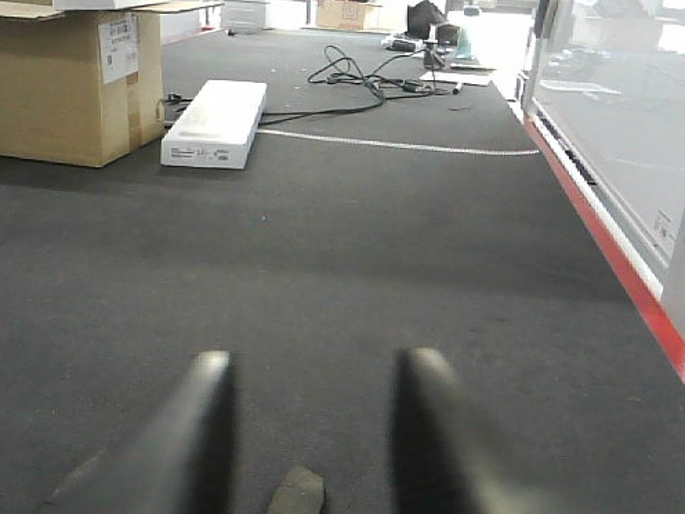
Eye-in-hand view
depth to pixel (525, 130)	155.3 centimetres
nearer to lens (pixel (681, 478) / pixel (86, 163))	pixel (681, 478)
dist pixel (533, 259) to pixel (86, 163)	70.6 centimetres
